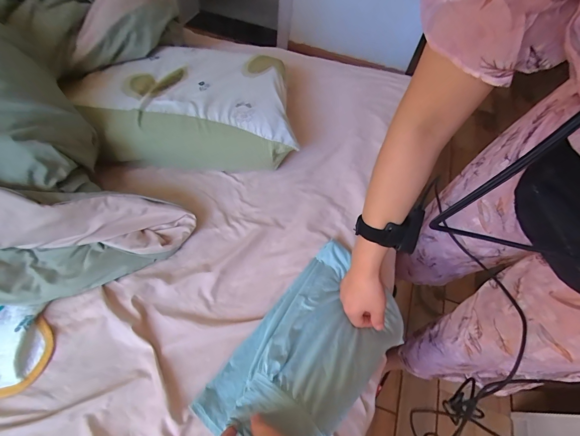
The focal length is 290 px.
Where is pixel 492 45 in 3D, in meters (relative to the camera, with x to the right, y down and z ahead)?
(0.157, -0.133, 0.226)

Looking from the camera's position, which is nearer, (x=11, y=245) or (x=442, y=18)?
(x=442, y=18)

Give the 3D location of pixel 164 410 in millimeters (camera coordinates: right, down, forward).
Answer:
(-171, 262, 400)

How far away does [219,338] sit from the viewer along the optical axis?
461 mm

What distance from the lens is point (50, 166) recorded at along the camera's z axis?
48.1 centimetres

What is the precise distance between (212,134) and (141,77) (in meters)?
0.252

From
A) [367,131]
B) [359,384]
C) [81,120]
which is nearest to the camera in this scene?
[359,384]

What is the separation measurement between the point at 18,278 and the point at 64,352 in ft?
0.500

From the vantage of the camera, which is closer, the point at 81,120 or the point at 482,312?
the point at 482,312

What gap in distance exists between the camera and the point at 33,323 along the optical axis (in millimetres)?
459

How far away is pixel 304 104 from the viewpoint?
0.768 metres

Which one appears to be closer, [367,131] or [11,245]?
[11,245]

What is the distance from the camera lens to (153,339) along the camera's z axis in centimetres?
45.7

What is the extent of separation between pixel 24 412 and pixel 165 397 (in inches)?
7.53

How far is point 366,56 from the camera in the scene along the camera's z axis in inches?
82.19

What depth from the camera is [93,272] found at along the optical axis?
0.486m

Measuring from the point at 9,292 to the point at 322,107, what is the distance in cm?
73.0

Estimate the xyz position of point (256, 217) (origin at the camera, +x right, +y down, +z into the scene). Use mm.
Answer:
(-67, -2, 587)

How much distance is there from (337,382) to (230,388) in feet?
0.509

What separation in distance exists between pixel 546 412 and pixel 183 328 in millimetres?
1009

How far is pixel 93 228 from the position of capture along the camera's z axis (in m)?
0.515

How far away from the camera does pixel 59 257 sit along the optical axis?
50.3 cm

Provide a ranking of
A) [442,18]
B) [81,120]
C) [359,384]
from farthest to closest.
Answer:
[81,120]
[359,384]
[442,18]
